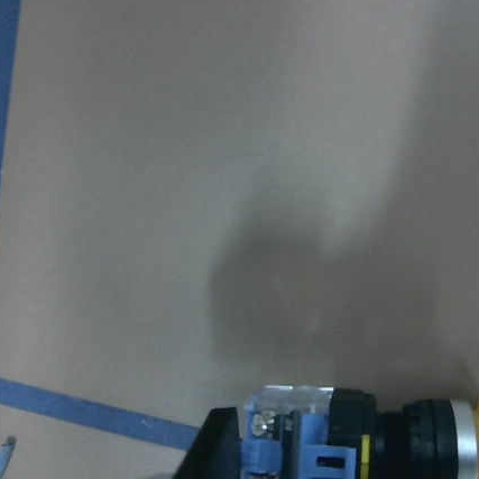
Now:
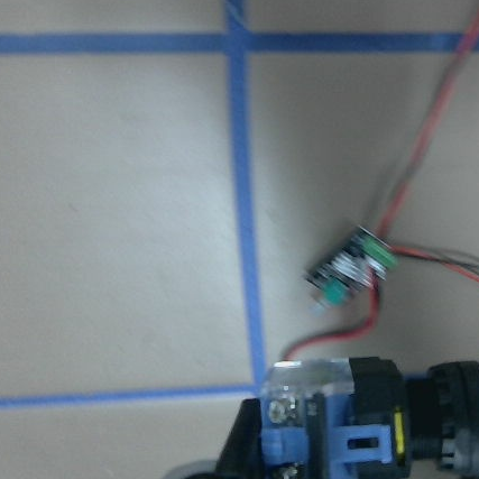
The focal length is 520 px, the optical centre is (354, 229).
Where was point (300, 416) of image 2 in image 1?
moved
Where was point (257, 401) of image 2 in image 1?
on the gripper
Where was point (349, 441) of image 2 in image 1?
moved
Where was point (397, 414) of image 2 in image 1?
moved
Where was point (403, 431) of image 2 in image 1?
moved
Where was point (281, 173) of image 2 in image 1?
out of view
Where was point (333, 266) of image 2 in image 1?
out of view
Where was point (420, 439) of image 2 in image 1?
moved
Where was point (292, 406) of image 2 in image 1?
moved
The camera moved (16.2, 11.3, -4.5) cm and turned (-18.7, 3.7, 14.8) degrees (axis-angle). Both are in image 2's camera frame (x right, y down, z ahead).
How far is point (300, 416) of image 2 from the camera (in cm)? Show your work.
Match in image 1: it moved, so can't triangulate
Depth by eye ~ 14.0 cm
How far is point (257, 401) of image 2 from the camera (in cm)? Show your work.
Match in image 1: it moves with the camera, so can't triangulate
Depth by eye ~ 14.8 cm
